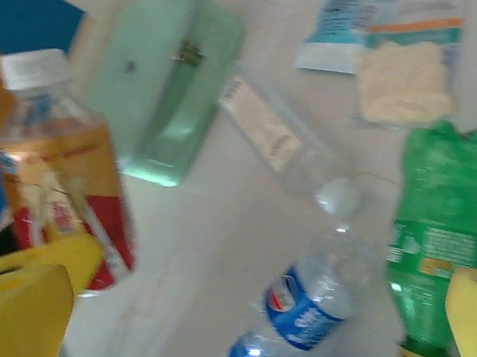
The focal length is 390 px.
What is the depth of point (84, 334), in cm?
56.6
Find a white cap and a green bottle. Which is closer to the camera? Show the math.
White cap: at (44, 67), depth ≈ 19.0 cm
Green bottle: at (444, 224), depth ≈ 22.5 cm
Depths: 19.0 < 22.5
Closer to the camera: white cap
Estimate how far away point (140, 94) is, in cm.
47.6
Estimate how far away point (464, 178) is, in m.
0.23
